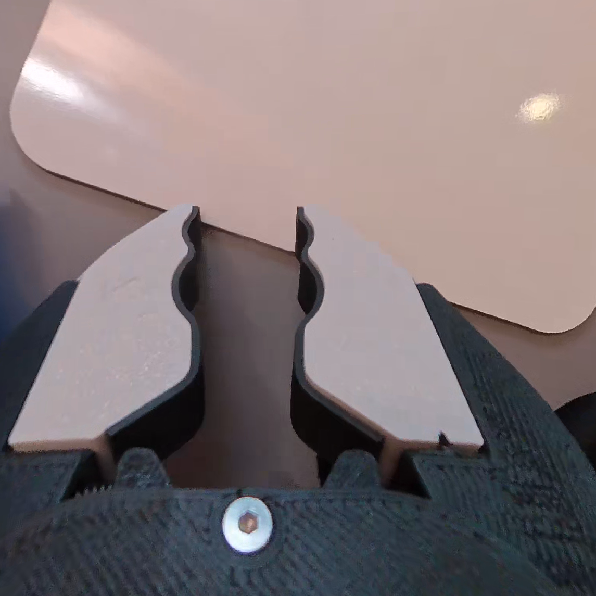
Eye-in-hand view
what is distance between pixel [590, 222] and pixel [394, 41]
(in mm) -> Roughly 107 millimeters.
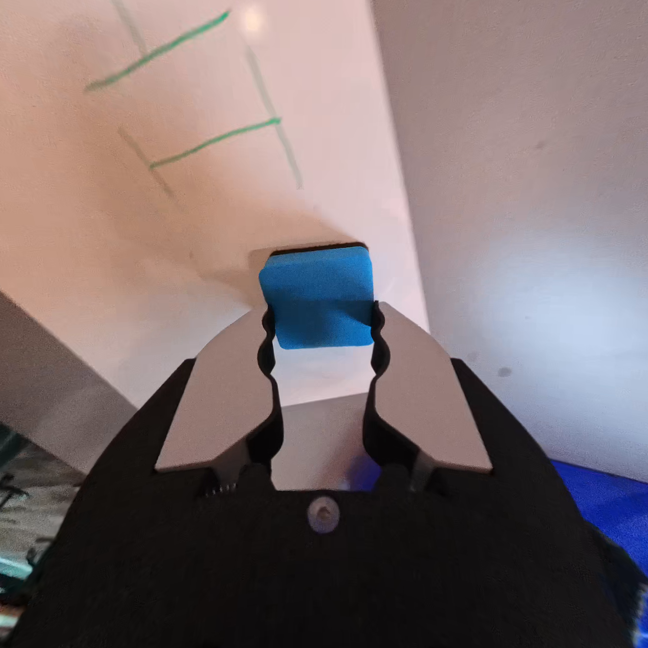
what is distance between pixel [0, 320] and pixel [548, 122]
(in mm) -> Roughly 310 millimeters.
